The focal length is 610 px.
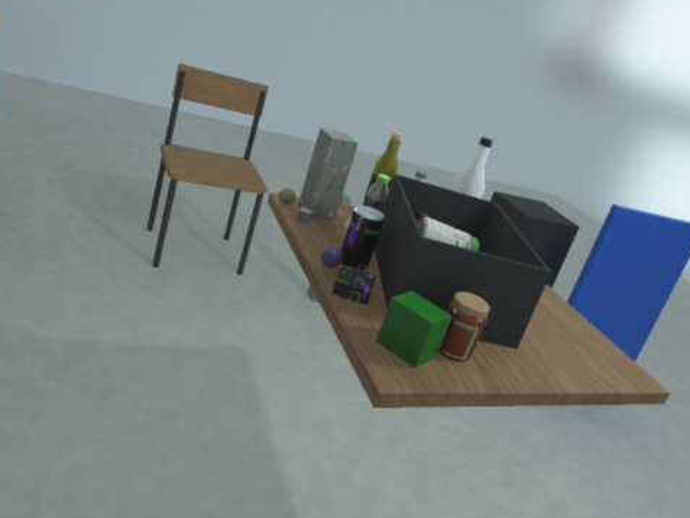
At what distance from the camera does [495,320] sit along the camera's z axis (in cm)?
112.1

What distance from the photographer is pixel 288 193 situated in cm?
148.0

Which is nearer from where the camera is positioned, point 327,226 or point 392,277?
point 392,277

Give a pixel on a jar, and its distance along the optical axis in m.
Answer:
(463, 326), 1.011 m

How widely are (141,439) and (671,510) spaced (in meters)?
1.96

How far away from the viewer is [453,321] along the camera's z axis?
101.9 cm

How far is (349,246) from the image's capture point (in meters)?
1.25

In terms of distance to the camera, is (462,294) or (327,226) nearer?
(462,294)

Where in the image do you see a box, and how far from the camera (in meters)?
(353, 284), 1.140 meters

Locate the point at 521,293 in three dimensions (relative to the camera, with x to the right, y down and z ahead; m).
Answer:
(0.325, 0.064, 1.099)

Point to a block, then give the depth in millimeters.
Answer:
(412, 329), 980 millimeters

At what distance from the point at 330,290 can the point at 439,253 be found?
0.734 ft

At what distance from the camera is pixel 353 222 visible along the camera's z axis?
1236 millimetres

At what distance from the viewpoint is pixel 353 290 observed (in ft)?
3.72

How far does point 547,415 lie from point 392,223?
177.5cm

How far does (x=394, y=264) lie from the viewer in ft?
3.87

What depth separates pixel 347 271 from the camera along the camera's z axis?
1.18 meters

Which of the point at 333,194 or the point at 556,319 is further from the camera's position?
the point at 333,194

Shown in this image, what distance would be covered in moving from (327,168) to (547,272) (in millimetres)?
577

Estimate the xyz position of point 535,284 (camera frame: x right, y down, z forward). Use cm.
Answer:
(35.1, 4.8, 109.3)
